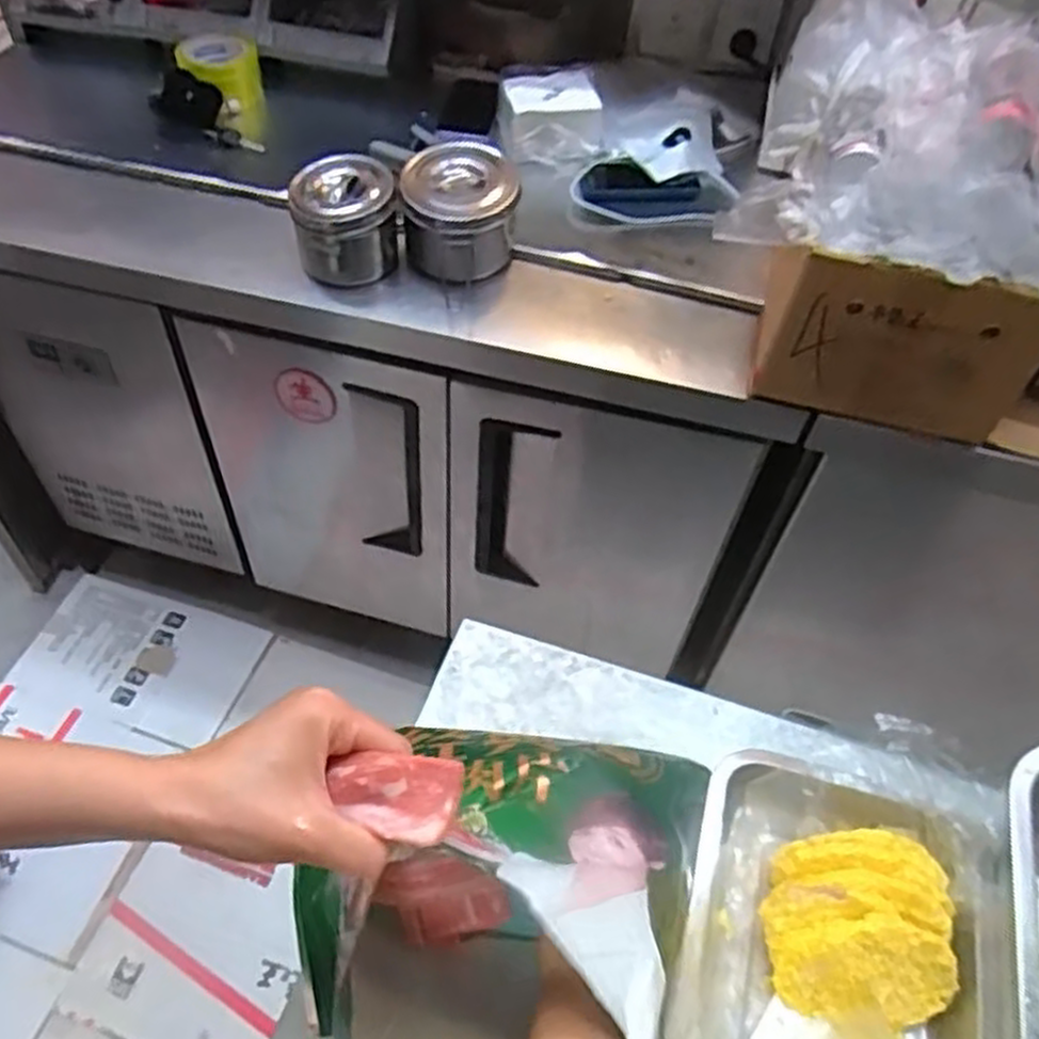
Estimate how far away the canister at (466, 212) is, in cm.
97.1
